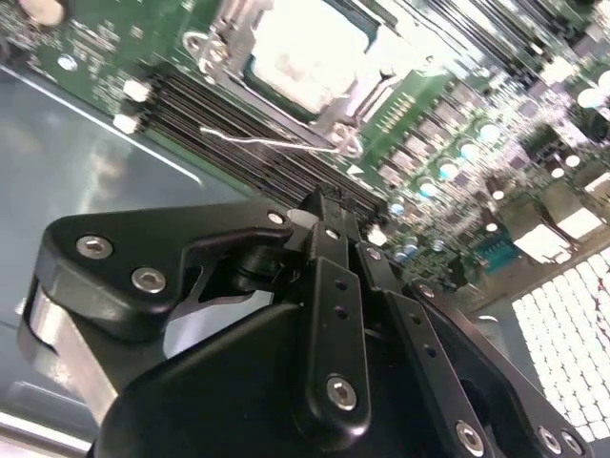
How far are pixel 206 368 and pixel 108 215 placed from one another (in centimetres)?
3.9

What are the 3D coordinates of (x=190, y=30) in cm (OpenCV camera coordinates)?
(-5.2, -9.2, 17.4)

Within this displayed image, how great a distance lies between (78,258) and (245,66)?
0.136 m

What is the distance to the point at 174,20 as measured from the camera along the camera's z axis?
17.2 centimetres

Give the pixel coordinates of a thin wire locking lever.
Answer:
(268, 143)

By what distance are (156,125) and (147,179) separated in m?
0.030

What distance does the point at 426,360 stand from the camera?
79mm

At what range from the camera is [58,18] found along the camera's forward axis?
0.173 m

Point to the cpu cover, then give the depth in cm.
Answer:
(221, 39), 17.0 cm

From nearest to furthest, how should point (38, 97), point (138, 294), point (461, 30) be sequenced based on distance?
point (138, 294) < point (461, 30) < point (38, 97)

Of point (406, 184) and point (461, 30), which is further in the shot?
point (406, 184)

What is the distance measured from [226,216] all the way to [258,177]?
123 millimetres

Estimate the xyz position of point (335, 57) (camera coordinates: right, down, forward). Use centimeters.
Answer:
(1.4, -7.5, 16.7)

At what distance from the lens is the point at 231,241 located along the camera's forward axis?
9.5cm

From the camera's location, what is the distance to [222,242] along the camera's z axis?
9.3cm

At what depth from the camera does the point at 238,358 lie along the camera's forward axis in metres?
0.068

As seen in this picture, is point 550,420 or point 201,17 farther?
point 201,17

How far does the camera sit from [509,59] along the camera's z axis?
16.3cm

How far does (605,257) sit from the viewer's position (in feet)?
0.579
